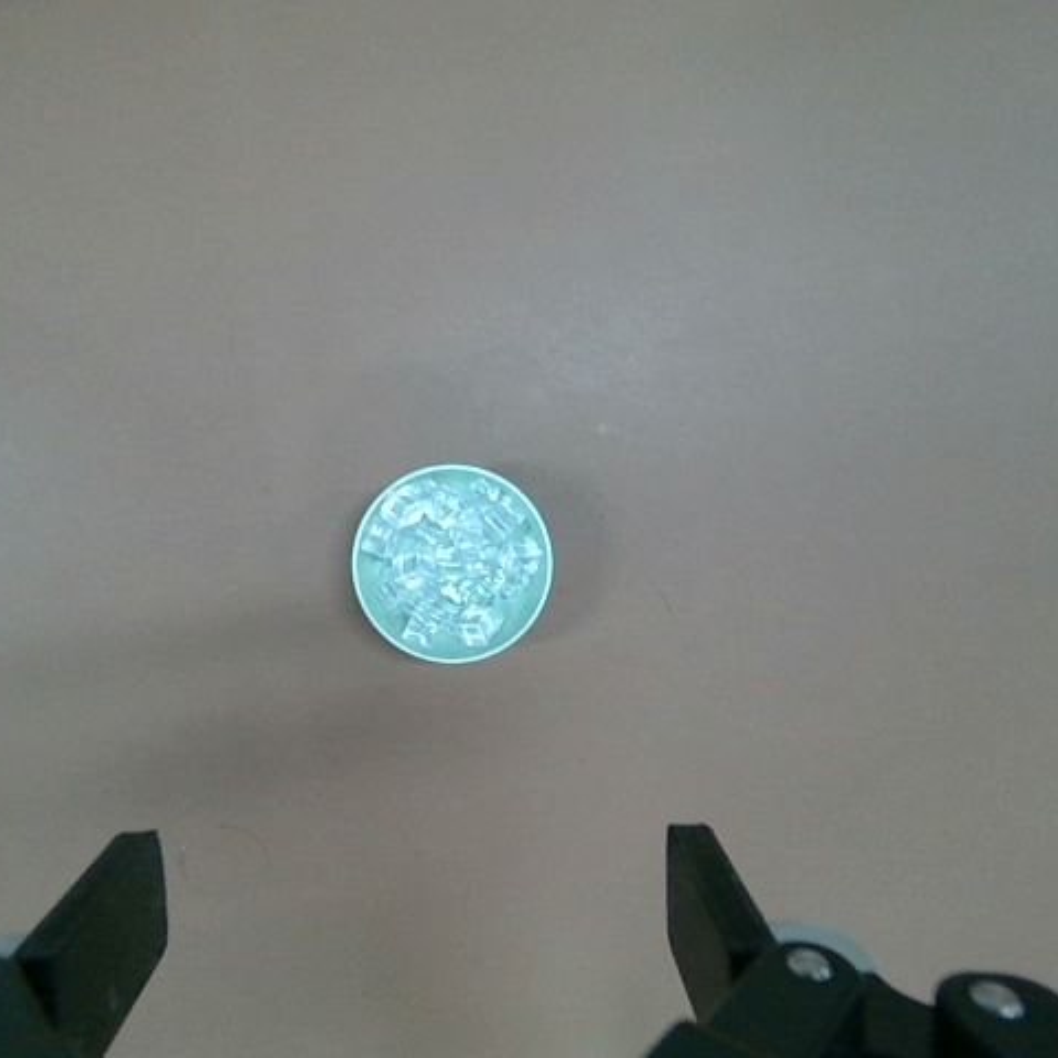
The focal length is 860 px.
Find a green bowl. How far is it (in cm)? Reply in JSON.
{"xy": [519, 611], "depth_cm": 58.8}
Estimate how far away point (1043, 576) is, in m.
0.622
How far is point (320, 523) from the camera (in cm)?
62.3
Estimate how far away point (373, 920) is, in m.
0.650
